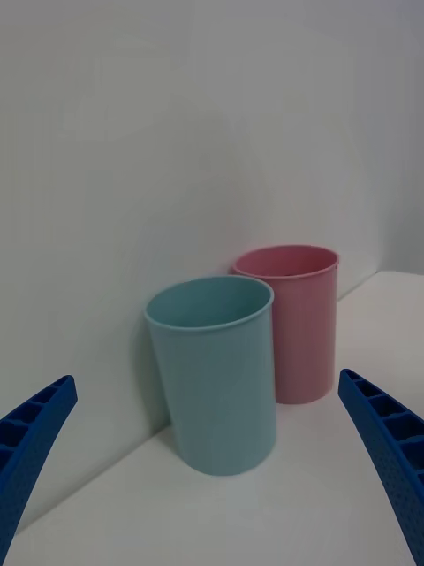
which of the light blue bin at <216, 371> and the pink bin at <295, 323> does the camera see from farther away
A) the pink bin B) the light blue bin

A

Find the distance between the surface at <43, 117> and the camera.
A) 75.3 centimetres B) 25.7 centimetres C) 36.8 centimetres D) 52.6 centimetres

C

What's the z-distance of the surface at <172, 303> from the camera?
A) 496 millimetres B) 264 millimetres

A

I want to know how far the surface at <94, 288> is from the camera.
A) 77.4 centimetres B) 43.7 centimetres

B

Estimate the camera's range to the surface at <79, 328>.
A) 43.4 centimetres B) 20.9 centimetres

A

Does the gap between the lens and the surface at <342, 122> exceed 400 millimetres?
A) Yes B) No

A

